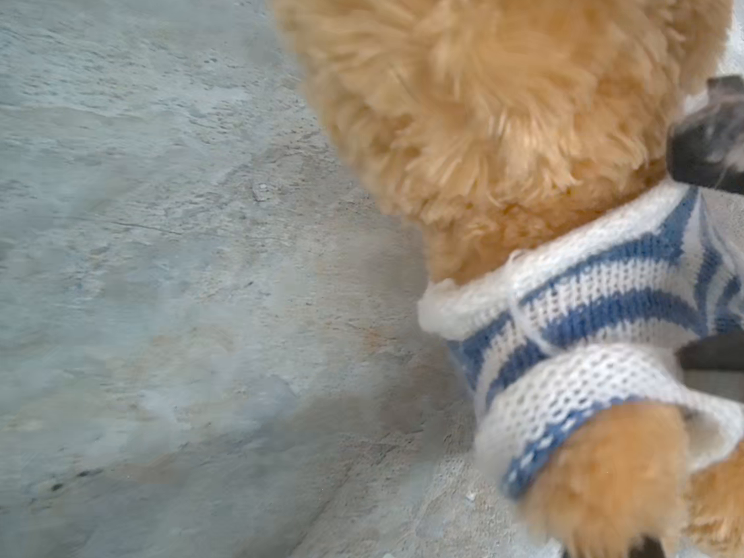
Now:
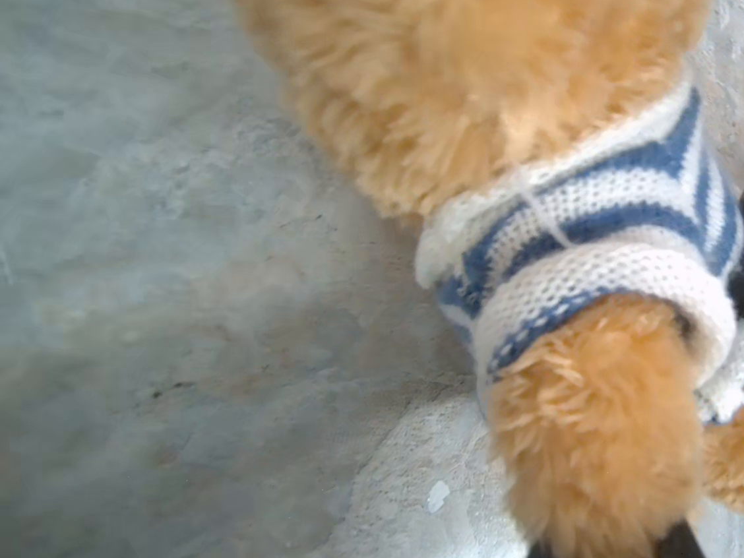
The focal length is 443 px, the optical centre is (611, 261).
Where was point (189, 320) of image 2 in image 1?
[100, 403]
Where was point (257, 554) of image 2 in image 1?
out of view
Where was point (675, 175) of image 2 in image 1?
moved
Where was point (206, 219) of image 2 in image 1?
[125, 297]
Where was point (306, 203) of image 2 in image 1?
[235, 271]
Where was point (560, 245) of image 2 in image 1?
moved
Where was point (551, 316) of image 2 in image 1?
moved
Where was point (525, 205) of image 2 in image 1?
moved
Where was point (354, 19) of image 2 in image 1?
moved
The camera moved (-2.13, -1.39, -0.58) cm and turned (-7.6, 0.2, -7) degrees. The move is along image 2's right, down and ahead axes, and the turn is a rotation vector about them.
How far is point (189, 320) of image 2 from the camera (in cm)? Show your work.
Same point in image 1: (100, 403)
Lens distortion: small, but non-square pixels can throw off triangulation
Depth ≈ 13.3 cm
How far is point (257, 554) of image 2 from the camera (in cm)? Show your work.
Same point in image 1: out of view, so can't triangulate
Depth ≈ 12.9 cm
